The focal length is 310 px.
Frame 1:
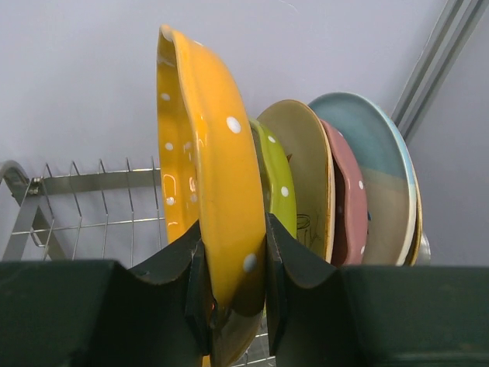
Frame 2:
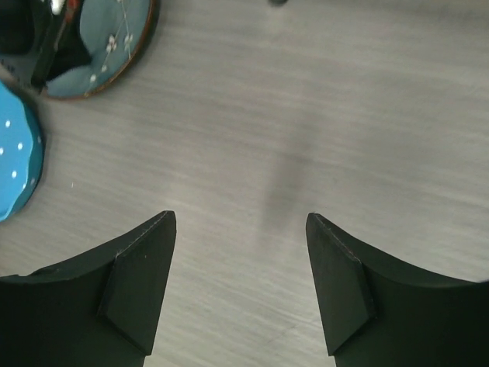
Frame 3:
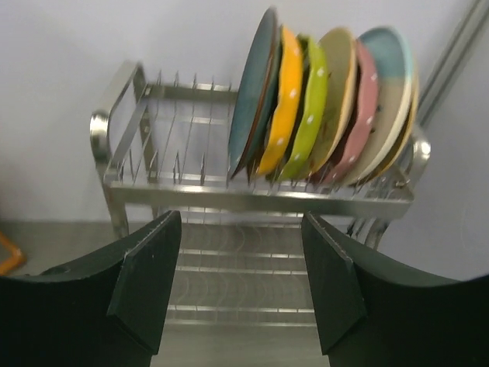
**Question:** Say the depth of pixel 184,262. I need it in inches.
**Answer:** 26.5 inches

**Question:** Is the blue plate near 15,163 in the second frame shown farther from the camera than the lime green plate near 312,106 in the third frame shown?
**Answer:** Yes

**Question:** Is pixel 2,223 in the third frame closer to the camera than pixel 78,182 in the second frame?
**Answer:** No

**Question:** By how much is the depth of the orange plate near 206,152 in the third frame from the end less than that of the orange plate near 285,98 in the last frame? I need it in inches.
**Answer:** 8.4 inches

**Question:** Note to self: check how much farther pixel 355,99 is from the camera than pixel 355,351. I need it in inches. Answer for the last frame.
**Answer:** 9.6 inches

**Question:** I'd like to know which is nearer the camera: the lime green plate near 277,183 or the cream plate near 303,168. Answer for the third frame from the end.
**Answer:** The lime green plate

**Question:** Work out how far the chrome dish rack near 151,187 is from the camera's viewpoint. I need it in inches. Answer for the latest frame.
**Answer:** 13.4 inches

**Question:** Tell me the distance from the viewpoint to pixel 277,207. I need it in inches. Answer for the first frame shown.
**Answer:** 8.0 inches

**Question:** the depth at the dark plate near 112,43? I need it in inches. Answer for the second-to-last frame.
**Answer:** 13.9 inches

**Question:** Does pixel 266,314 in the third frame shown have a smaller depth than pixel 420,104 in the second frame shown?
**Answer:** No

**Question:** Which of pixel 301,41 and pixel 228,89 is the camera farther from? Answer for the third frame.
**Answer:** Pixel 228,89

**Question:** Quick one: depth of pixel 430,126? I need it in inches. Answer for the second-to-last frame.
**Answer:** 10.5 inches

